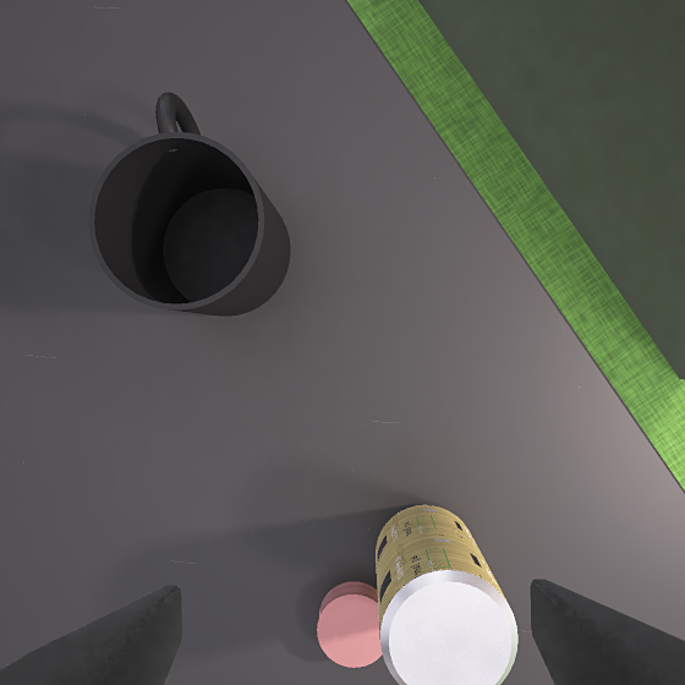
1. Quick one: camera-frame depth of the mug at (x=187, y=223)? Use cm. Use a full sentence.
Along the camera's viewing axis, the mug at (x=187, y=223) is 41.4 cm out.
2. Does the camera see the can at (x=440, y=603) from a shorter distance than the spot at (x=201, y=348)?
Yes.
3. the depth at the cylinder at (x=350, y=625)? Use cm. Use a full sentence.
In camera coordinates, the cylinder at (x=350, y=625) has a depth of 39.8 cm.
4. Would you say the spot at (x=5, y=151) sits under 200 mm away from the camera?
No.
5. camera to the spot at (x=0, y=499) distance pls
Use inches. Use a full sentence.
The spot at (x=0, y=499) sits 16.7 in from the camera.
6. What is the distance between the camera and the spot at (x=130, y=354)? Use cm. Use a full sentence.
The spot at (x=130, y=354) appears at a camera distance of 42.1 cm.
